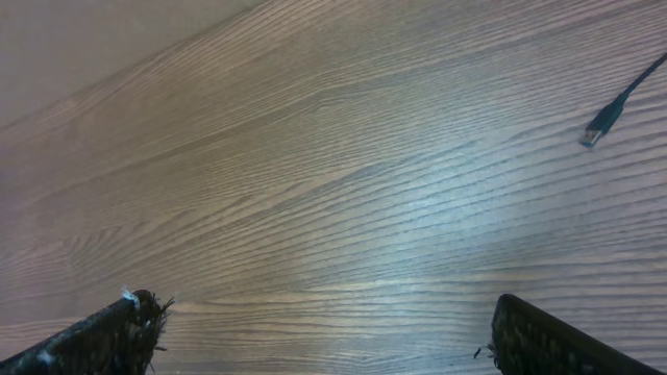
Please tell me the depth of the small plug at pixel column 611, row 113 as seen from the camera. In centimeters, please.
Maybe 28.5cm.

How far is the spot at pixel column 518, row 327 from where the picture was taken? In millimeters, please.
It's about 83mm away.

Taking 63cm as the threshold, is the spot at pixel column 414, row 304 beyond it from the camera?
nope

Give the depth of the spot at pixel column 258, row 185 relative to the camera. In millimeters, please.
416mm from the camera.

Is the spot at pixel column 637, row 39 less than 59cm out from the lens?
yep

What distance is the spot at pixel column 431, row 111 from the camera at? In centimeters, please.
It's about 34.6cm away.

